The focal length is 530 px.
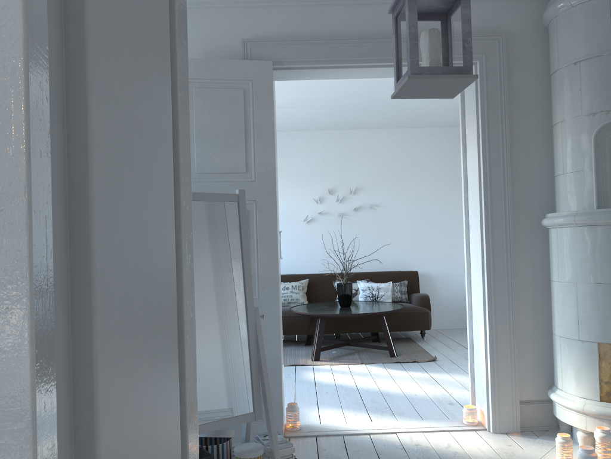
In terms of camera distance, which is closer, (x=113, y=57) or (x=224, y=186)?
(x=113, y=57)

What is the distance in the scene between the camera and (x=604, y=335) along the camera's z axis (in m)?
2.82

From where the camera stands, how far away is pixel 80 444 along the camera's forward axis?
312 millimetres

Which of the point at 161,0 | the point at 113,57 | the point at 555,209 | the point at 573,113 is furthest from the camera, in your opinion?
the point at 555,209

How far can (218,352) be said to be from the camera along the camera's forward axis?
250 cm

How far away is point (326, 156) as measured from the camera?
735cm

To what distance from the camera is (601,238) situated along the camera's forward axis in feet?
9.26

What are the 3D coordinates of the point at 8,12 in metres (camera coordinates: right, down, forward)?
(-0.13, -0.10, 0.24)

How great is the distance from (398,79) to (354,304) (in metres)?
4.63

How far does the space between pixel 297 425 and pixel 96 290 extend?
3305 mm

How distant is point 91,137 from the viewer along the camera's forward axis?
1.04 feet

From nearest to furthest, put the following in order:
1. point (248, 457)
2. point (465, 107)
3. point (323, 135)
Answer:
point (248, 457) < point (465, 107) < point (323, 135)

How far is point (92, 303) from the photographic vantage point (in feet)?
1.03

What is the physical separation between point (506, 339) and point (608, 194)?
1.04m

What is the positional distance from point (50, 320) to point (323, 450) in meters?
3.10

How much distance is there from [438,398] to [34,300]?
4.18 m

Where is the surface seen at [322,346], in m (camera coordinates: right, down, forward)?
(0.20, 1.28, 6.34)

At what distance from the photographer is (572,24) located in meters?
2.98

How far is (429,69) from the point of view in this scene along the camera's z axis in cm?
168

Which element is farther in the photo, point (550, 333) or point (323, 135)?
point (323, 135)

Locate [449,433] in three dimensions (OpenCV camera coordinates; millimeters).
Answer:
(905, 1214, 3321)

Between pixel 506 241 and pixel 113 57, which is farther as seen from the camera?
pixel 506 241

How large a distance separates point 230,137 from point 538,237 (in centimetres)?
204
